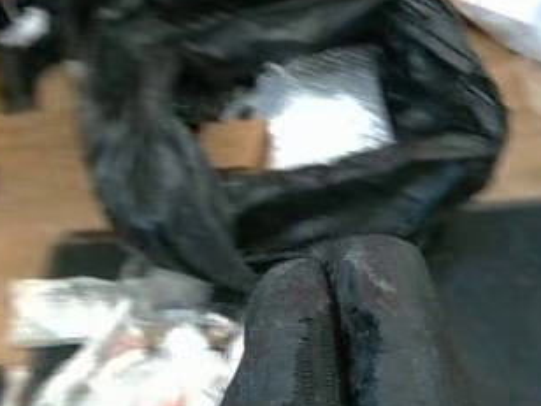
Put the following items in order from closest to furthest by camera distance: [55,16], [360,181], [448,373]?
[448,373] → [360,181] → [55,16]

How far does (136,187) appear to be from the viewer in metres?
0.767

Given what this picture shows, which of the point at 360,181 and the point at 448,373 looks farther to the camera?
the point at 360,181

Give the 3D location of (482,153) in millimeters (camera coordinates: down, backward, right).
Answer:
(-58, -821, 250)

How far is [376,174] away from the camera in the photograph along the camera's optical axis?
81.4 cm

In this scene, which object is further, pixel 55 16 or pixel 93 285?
pixel 55 16

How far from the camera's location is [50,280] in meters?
0.954

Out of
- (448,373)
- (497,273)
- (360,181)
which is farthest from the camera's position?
(497,273)

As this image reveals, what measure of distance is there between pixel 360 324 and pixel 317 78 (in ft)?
2.924

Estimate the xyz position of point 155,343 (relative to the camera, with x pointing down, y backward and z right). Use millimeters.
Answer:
(160, -824, -129)

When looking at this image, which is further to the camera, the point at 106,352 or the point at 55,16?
the point at 55,16

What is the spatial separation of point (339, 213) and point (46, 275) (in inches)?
16.04

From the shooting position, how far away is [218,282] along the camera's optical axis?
0.790 m

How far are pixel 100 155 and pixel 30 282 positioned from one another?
24.7 cm

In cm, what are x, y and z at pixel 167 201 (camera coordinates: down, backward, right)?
(-0.2, -76.0, -10.7)

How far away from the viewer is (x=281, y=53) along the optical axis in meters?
0.945

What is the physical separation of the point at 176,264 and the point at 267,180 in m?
0.138

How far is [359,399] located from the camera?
0.229 ft

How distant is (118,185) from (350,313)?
709mm

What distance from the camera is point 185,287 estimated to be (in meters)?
0.883

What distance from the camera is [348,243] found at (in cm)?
9.2

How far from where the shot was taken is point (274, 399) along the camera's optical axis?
7.0 centimetres

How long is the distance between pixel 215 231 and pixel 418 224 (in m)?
0.259
